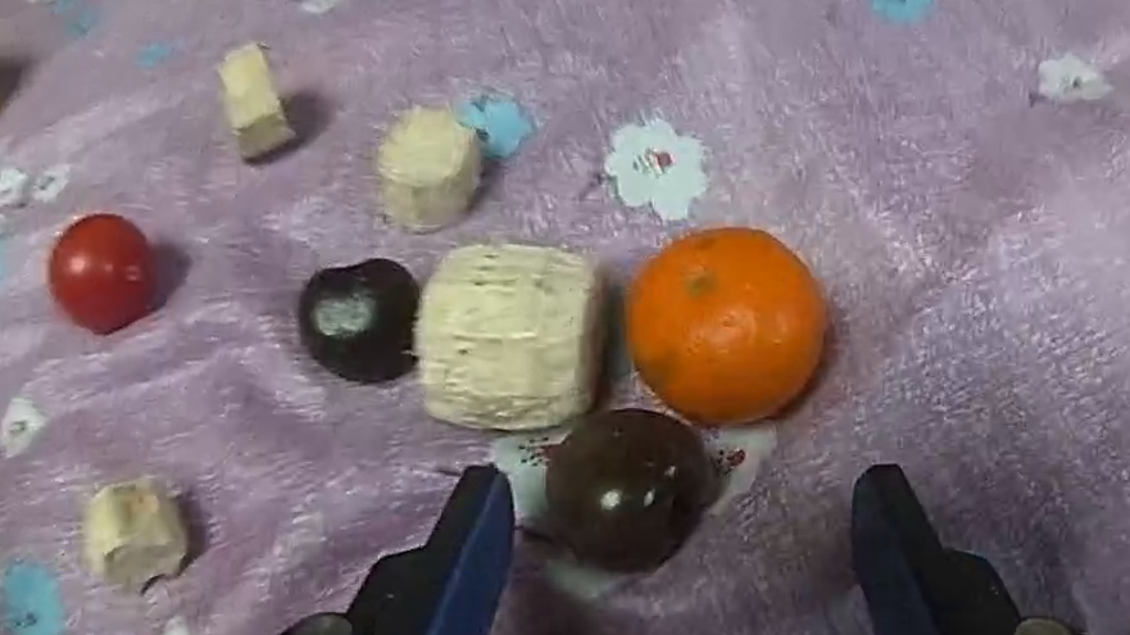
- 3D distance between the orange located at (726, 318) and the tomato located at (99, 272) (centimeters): 14.1
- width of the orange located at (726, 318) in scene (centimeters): 3.4
